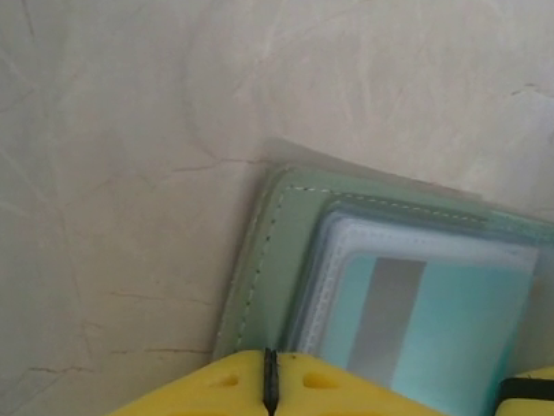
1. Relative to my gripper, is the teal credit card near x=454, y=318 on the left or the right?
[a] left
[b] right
[b] right
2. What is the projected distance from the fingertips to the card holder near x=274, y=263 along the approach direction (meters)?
0.009 meters.
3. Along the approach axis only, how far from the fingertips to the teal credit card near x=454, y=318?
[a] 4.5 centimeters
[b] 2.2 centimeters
[b] 2.2 centimeters
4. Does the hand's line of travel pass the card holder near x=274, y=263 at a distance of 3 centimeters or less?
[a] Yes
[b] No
[a] Yes
